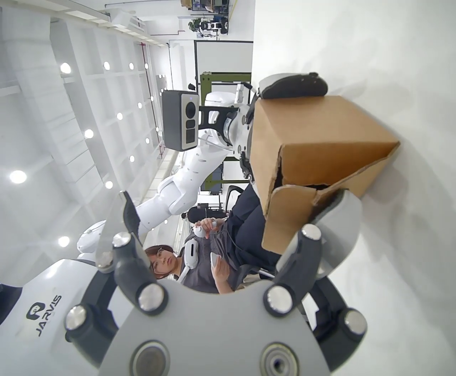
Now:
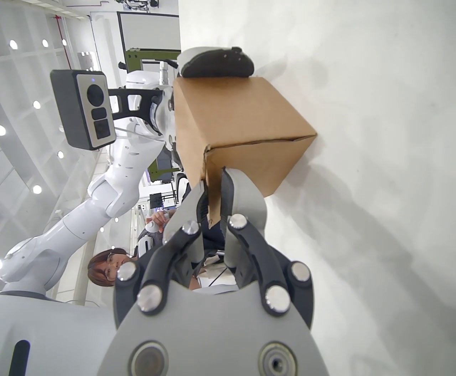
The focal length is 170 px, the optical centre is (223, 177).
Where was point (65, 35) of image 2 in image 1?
[147, 59]
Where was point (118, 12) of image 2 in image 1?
[194, 41]
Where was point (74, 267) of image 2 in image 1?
hidden
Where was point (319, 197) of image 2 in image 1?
[394, 214]
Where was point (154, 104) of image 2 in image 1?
[228, 119]
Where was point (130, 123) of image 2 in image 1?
[204, 134]
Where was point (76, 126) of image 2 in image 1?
[176, 132]
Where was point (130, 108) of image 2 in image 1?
[209, 121]
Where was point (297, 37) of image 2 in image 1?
[379, 64]
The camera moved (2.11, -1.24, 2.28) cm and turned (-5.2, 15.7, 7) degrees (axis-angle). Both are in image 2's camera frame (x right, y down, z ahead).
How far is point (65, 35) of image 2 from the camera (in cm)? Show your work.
Match in image 1: (147, 59)
Lens distortion: too large to triangulate
Depth by eye ~ 458.6 cm
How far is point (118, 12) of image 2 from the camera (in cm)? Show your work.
Match in image 1: (194, 41)
Lens distortion: too large to triangulate
Depth by eye ~ 107.0 cm
